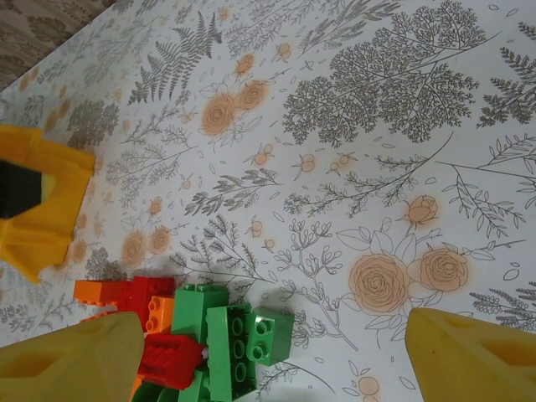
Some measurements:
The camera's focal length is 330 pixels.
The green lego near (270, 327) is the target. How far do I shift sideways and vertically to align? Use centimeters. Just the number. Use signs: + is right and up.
(0.0, -9.9)
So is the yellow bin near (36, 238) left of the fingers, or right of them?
left
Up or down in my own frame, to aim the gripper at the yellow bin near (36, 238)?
down
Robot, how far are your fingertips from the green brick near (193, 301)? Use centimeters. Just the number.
18.1
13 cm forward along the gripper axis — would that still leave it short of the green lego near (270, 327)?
nope
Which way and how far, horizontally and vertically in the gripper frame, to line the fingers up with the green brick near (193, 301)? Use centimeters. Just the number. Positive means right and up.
(-6.1, -10.9)
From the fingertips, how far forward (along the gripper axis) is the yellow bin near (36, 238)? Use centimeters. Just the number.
26.6
